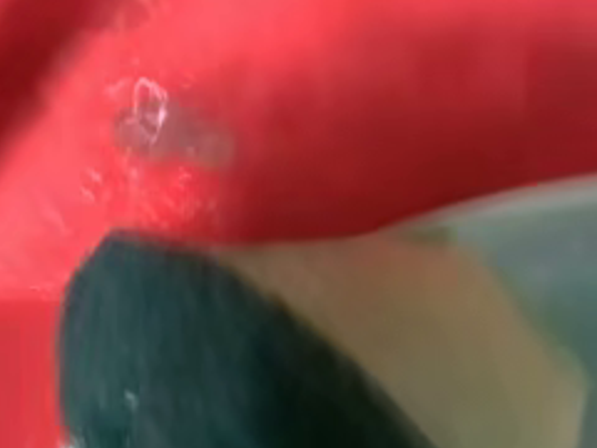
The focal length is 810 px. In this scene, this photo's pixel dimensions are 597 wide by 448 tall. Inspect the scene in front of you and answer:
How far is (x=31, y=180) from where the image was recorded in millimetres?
99

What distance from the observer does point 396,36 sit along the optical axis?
10.1cm

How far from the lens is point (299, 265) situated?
0.104m

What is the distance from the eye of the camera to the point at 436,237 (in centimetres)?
10.5

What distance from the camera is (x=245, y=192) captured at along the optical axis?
0.340ft

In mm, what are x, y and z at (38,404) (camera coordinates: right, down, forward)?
(-36, 25, 108)

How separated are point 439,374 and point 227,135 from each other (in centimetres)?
4.0

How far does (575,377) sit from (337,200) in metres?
0.040

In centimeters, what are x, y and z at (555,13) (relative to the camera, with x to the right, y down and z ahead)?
(3.1, -2.6, 10.3)

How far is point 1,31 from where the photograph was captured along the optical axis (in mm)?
94

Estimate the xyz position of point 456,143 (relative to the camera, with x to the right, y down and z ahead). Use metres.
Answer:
(0.020, -0.010, 0.106)

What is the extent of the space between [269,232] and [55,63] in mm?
34

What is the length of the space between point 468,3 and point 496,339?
0.137ft

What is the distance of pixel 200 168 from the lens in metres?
0.102

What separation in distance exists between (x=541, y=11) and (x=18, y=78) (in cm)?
6.4

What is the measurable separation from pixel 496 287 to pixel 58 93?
0.060 metres

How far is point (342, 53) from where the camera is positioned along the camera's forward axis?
0.330 feet

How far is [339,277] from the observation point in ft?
0.330
